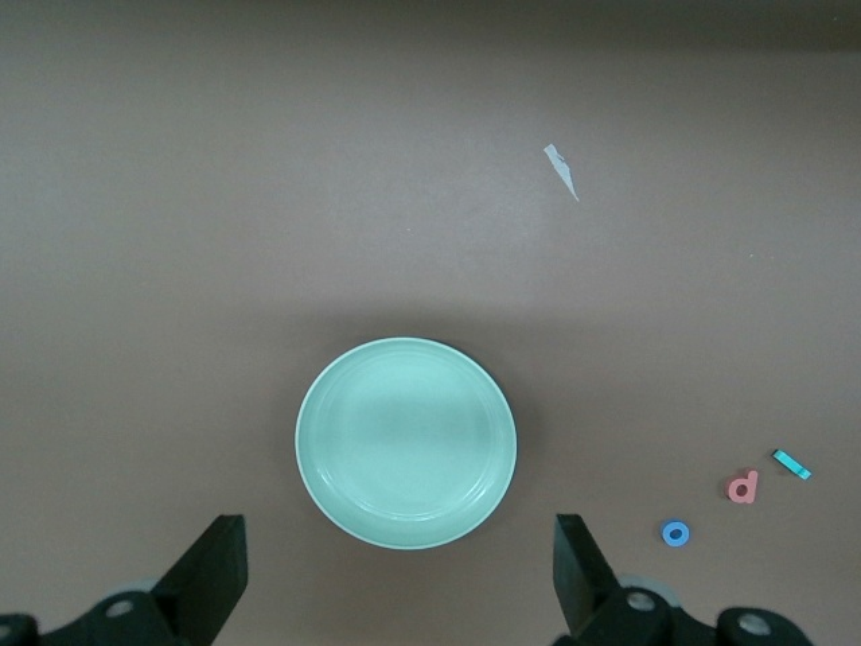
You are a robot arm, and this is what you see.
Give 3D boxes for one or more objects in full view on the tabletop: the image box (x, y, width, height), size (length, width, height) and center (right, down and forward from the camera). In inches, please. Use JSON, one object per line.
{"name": "mint green plate", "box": [296, 338, 221, 211], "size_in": [7.6, 7.5, 0.8], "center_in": [-0.9, 4.3, 18.9]}

